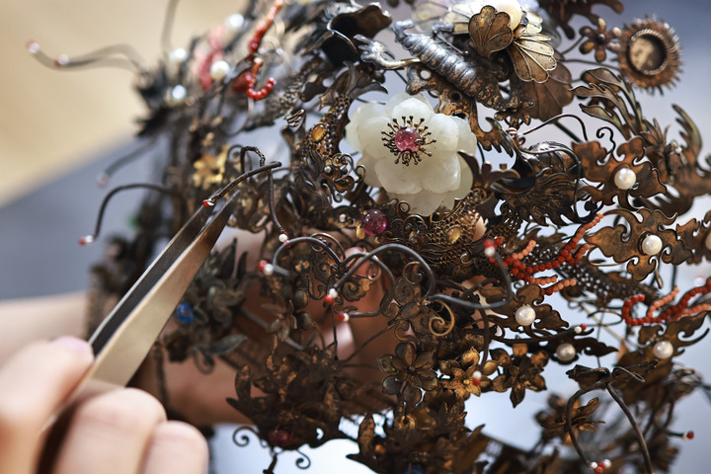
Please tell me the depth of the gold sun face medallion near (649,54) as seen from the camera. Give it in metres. 0.303 m
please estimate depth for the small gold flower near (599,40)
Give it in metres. 0.301 m
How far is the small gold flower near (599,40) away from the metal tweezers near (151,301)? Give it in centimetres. 15.5 cm
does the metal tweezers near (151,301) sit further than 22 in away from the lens no
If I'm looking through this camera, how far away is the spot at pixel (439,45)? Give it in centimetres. 27.6 cm
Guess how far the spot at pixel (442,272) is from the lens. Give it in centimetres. 27.6 cm
